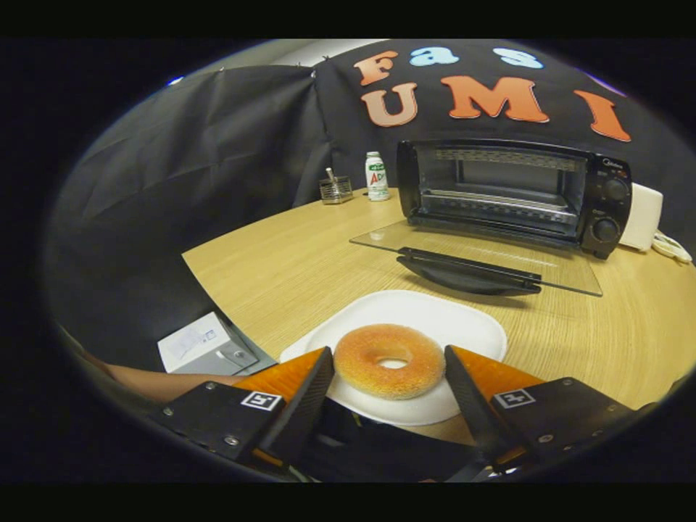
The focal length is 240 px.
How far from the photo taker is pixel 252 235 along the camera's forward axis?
25.75 inches

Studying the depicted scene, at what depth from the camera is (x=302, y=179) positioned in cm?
124.8

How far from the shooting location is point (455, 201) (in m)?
0.367

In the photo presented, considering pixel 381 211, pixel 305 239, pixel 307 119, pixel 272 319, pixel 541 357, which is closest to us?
pixel 541 357

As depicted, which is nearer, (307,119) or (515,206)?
(515,206)

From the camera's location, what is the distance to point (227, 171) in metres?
0.903

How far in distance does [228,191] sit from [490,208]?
103.5 centimetres

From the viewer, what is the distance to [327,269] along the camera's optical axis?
35.5 cm

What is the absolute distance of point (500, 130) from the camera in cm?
60.8

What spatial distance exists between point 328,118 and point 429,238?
4.002ft

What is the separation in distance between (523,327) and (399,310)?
11.9 cm

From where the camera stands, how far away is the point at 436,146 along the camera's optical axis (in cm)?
32.1

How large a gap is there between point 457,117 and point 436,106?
0.354 feet

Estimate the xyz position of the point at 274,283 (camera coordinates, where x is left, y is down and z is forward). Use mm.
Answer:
(113, 38, 348)

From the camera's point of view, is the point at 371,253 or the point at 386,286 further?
the point at 371,253

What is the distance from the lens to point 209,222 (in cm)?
91.9

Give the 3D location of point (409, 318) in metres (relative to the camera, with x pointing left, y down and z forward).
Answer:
(-0.053, 0.058, 0.197)
